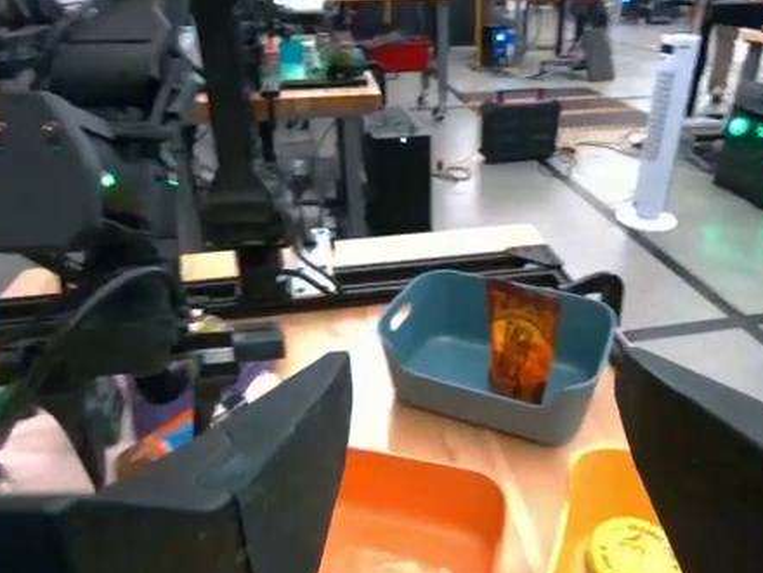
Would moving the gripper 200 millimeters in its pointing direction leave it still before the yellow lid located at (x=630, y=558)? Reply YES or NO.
NO
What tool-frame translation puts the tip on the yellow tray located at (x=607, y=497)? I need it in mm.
Right: 117 millimeters, down: 224 millimeters, forward: 224 millimeters
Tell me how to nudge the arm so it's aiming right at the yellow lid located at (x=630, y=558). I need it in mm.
Right: 91 millimeters, down: 170 millimeters
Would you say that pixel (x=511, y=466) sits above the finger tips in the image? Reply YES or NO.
NO
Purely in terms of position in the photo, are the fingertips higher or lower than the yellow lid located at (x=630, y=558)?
Higher
